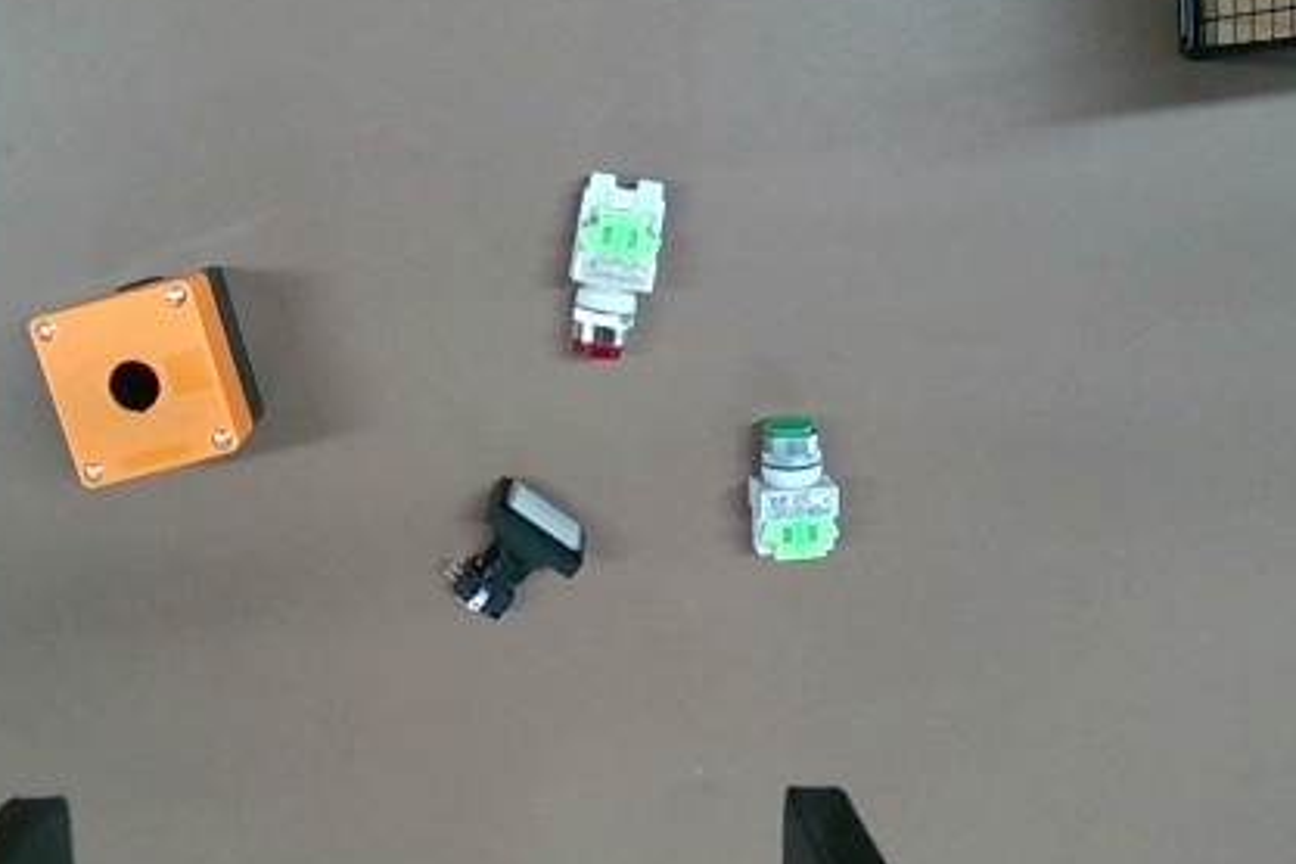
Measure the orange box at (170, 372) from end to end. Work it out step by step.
Actual span ≈ 8.2 cm
Edges: (57, 407), (245, 350)
Span in pixels = √((245 − 57)² + (407 − 350)²) = 196 px
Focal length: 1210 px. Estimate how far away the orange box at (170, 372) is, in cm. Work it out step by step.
Depth = focal length × actual span / span in pixels = 1210 × 8.2 / 196 = 50.6 cm
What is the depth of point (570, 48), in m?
0.547
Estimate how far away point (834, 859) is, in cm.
12.9
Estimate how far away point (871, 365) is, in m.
0.578
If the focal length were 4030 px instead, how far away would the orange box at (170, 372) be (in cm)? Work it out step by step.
Depth = focal length × actual span / span in pixels = 4030 × 8.2 / 196 = 168.6 cm
